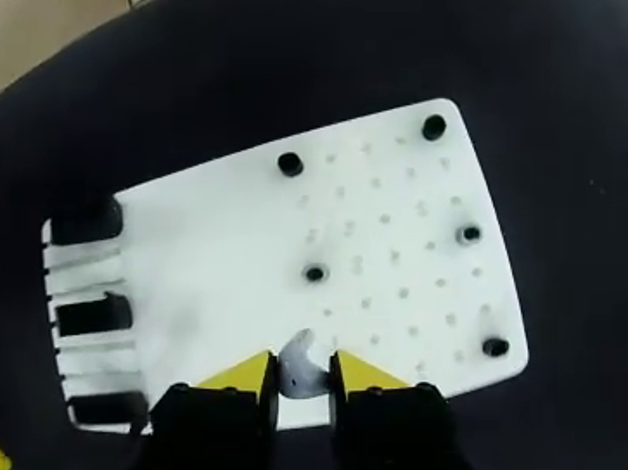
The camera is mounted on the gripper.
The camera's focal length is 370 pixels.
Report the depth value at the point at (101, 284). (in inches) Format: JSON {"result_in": 8.2}
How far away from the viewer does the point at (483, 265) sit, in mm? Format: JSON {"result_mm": 174}
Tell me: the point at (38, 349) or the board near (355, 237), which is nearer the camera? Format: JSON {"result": "board near (355, 237)"}
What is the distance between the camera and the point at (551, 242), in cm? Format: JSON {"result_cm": 17.4}
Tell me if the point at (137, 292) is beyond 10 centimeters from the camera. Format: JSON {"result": true}
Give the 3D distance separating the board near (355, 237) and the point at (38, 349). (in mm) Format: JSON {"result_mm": 259}
